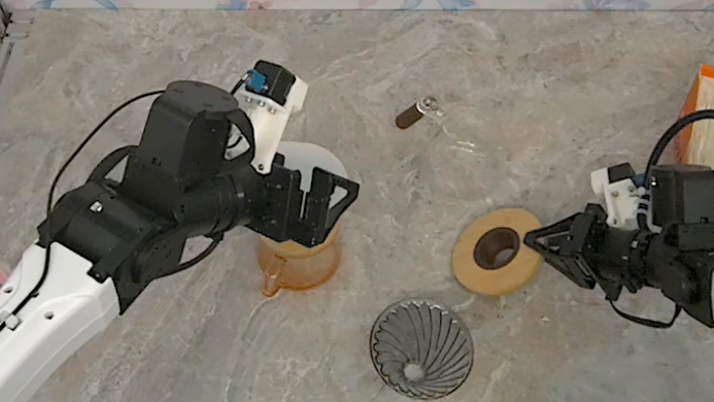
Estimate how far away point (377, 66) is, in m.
1.169
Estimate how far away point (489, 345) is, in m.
0.897
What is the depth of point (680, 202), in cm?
73.8
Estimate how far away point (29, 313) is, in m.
0.478
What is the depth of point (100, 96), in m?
1.128
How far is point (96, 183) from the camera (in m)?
0.570
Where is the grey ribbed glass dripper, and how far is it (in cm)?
(421, 347), 85.8 cm
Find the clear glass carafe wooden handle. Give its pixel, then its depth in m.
(412, 111), 1.011 m
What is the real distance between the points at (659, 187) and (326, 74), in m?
0.529
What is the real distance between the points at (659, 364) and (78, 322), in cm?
69.0
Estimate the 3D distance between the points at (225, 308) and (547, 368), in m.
0.382
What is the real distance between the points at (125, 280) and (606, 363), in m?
0.619
